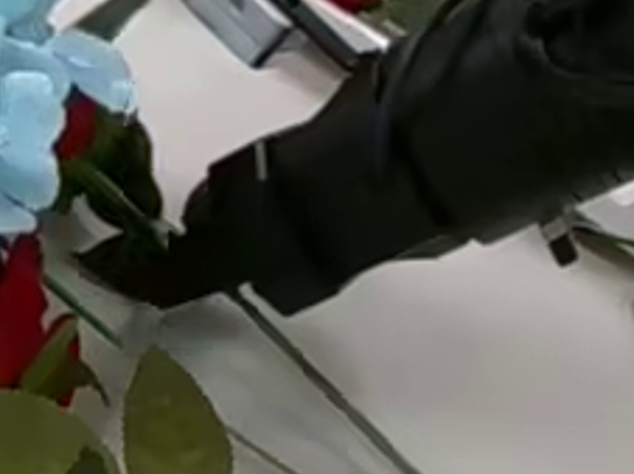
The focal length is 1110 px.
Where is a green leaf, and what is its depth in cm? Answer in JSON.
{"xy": [169, 436], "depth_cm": 34.0}
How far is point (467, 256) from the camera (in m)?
0.610
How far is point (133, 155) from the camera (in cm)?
43.6
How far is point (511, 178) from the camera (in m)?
0.384
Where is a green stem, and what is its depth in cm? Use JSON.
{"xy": [380, 444], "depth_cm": 46.1}
